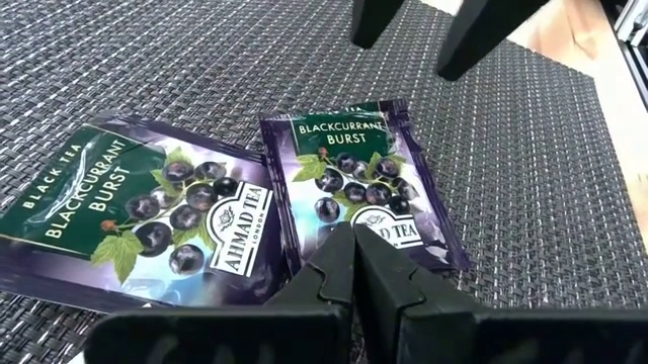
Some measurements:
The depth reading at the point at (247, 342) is 3.4 centimetres.
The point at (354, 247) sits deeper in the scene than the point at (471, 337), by 5.0 centimetres.
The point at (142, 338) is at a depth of 3.4 centimetres.
